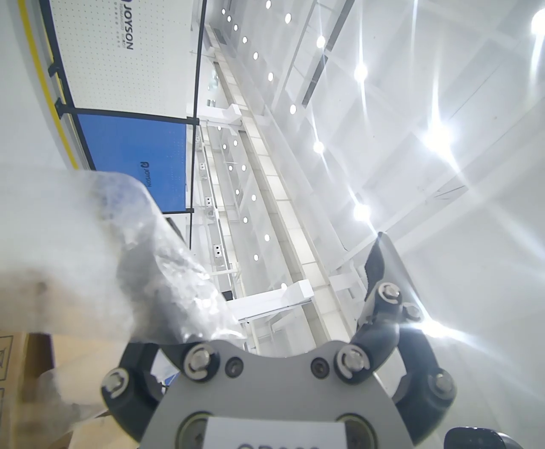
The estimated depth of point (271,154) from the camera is 7681 millimeters.
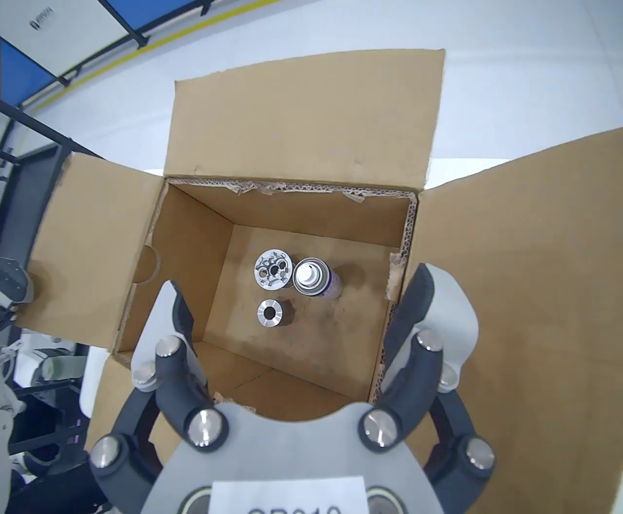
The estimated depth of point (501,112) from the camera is 924 millimeters.
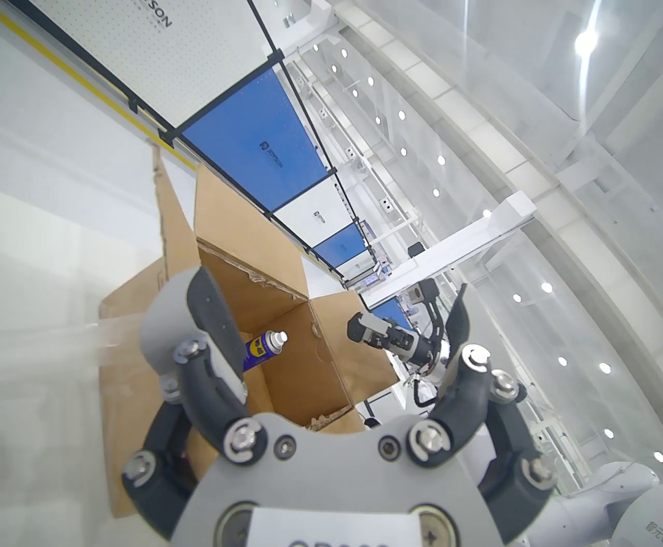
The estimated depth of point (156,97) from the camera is 1731 millimeters.
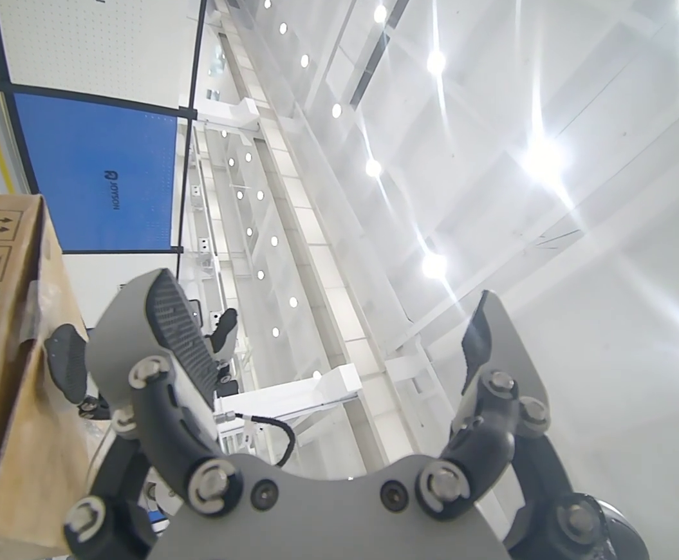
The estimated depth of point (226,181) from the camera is 8867 millimeters.
